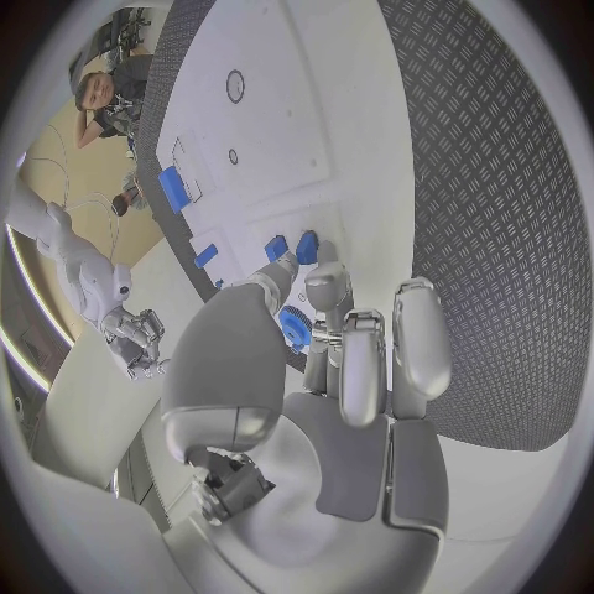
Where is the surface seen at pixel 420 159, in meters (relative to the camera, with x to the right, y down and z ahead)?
(0.070, -0.065, 0.070)

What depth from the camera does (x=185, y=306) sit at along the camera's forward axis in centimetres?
112.1

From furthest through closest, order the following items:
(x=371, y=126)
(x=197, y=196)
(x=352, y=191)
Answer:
(x=197, y=196) → (x=352, y=191) → (x=371, y=126)

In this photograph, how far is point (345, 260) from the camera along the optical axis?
0.439 ft

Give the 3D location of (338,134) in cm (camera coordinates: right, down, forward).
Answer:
(2.4, -8.1, 8.3)

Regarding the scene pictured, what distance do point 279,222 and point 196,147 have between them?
132mm

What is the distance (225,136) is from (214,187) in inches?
2.50

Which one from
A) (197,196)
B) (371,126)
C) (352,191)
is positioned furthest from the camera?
(197,196)

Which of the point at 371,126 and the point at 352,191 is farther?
the point at 352,191

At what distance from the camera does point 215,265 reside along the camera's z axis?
0.912 feet

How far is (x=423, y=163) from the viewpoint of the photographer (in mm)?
70

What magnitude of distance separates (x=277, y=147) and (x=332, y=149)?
0.04 metres

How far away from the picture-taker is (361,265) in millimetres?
130

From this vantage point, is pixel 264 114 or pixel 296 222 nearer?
pixel 264 114

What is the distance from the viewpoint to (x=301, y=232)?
138mm

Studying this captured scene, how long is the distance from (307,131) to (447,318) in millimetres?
159

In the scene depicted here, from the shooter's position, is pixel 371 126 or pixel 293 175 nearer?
pixel 371 126

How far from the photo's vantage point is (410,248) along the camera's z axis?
0.329 feet

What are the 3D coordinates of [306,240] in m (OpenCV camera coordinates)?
(0.005, -0.036, 0.128)

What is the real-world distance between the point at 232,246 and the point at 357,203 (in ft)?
0.59

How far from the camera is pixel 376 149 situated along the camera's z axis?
0.08m

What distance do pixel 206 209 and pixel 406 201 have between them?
248 mm

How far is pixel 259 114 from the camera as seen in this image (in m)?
0.10
